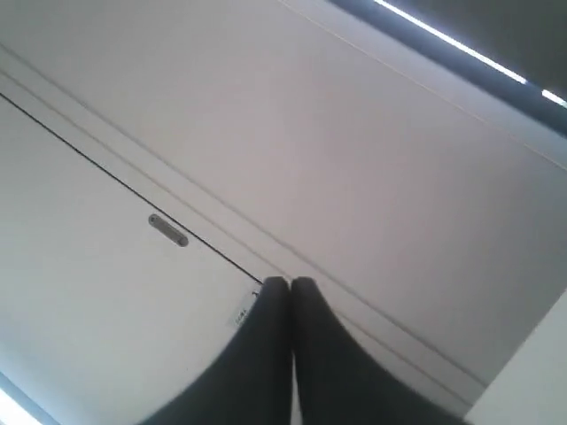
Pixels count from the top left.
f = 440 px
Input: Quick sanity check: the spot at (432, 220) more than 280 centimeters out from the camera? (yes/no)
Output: No.
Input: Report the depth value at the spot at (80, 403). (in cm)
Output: Approx. 107.6 centimeters.
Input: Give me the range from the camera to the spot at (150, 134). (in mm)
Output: Approx. 1189 millimeters.
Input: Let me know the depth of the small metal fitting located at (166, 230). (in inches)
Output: Approx. 43.9 inches.
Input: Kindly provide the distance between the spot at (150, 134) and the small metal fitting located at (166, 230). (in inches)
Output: Approx. 10.8 inches.
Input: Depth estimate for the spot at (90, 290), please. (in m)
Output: Approx. 1.113 meters.
